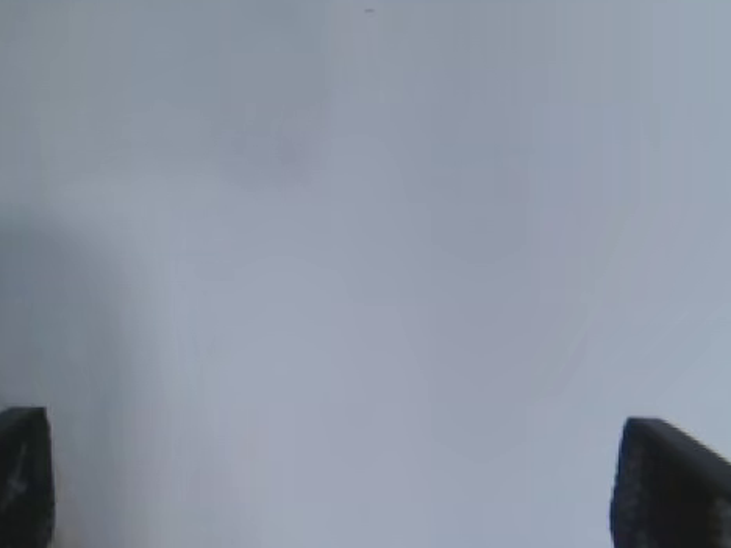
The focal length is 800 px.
range to the spot at column 666, row 244 (centimetres) ... 28.4
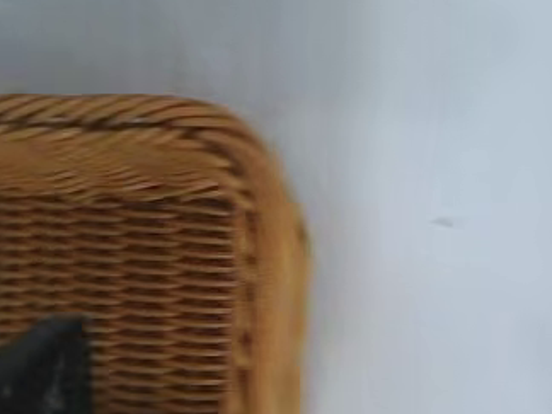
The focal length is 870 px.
range to the spot at column 503, row 368 (centimetres) ... 30.9
